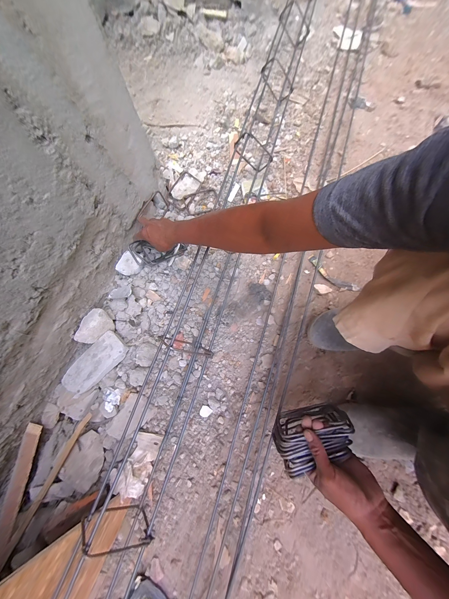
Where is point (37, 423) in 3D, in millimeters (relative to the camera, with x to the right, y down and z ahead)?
(-419, 278, 441)

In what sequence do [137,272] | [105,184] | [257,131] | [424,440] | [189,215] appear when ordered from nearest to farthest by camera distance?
1. [424,440]
2. [105,184]
3. [137,272]
4. [189,215]
5. [257,131]

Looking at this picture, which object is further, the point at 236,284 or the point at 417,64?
the point at 417,64

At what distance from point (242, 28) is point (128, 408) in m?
1.44

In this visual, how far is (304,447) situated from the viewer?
0.35 m

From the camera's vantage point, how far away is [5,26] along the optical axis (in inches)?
8.87

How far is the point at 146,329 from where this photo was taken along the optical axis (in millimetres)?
538

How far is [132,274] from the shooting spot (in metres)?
0.56

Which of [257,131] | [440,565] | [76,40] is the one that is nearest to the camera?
[440,565]

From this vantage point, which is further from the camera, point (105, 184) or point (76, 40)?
point (105, 184)

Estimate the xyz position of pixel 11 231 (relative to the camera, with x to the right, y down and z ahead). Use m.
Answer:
(-0.313, -0.101, 0.290)

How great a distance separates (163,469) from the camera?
0.47 metres

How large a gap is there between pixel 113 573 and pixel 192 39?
5.524 feet

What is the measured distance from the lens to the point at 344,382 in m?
0.50

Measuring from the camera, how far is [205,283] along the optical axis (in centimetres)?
58.0

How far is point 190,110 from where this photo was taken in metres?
0.75

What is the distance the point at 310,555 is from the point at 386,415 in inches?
13.51

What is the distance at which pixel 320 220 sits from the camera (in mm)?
212

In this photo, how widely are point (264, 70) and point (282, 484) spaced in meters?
1.22

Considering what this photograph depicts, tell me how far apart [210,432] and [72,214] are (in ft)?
1.83

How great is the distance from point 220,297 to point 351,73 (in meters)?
1.02

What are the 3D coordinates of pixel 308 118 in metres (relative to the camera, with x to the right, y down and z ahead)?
(0.307, -0.660, 0.717)
